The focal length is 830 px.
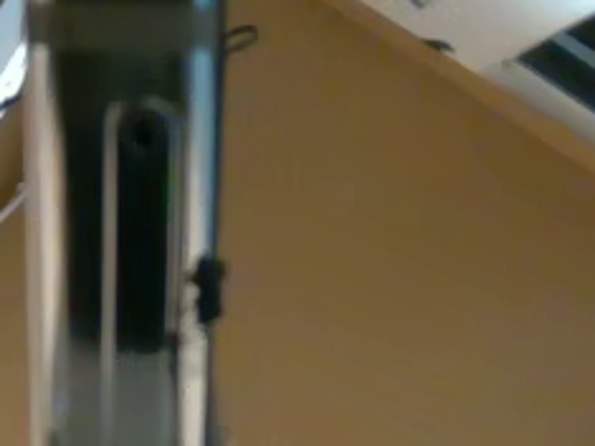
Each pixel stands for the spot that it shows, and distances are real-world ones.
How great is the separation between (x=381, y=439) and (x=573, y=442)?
0.686ft

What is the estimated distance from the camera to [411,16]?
89.6 cm

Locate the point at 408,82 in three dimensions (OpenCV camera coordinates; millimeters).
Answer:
(111, -146, 929)

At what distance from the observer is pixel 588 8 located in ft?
2.420

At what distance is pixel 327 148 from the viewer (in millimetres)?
909

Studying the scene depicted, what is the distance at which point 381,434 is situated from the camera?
90.0cm

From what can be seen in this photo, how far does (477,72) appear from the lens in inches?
37.27

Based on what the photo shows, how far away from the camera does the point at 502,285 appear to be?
0.932 meters

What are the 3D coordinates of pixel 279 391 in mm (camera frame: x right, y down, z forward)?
(-20, 181, 884)

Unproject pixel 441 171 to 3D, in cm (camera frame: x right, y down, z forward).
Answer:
(14.7, -5.2, 92.8)

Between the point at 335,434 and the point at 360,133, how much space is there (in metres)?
0.323

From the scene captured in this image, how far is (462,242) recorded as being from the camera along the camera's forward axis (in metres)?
0.927

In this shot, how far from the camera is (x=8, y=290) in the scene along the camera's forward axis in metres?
0.862

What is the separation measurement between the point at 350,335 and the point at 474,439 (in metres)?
0.177

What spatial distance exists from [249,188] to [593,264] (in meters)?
0.378

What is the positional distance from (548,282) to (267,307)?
30.2cm

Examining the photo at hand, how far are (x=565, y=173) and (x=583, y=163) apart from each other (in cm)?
2.2

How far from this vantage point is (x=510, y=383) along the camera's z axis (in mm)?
929
